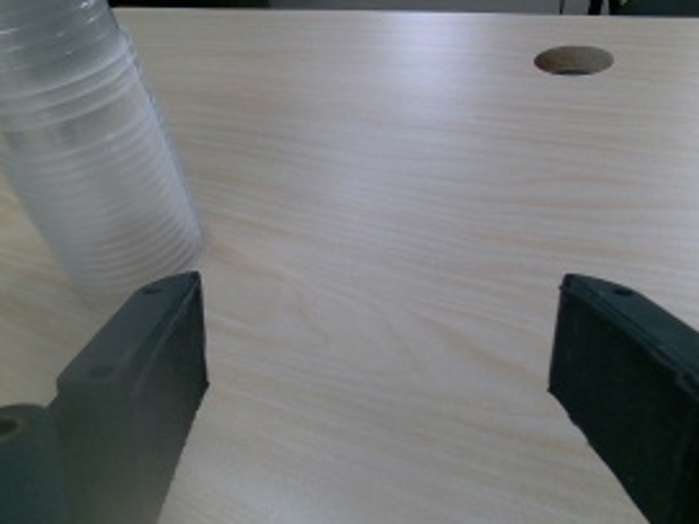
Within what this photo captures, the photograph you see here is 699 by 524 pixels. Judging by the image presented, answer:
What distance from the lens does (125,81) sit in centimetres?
21.5

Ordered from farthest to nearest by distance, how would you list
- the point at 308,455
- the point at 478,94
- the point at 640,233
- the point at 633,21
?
the point at 633,21 → the point at 478,94 → the point at 640,233 → the point at 308,455

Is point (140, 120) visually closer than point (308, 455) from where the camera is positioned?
No

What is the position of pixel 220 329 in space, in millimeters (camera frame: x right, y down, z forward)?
(-54, 28, 234)

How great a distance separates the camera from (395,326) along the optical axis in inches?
8.78

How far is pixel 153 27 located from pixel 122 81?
416 mm

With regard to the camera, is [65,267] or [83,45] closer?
[83,45]

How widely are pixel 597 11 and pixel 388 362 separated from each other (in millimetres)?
1070

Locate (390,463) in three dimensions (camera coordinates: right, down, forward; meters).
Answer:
(0.013, 0.065, 0.179)

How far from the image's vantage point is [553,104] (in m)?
0.340

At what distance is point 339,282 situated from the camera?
246 millimetres

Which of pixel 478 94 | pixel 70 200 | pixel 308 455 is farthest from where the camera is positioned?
pixel 478 94

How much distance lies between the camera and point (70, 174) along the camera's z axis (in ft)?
0.713

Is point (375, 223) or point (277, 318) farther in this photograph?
point (375, 223)

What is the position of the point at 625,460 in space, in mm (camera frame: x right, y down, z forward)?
(40, 29, 82)

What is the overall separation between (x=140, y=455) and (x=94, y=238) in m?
0.188

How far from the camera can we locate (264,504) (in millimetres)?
173

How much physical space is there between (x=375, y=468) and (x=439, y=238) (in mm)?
117

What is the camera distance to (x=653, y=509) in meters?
0.076

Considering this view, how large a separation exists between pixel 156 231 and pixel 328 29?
0.317 meters

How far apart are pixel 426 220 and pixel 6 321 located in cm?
20.4

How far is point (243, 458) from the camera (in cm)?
18.6

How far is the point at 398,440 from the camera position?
18.5cm
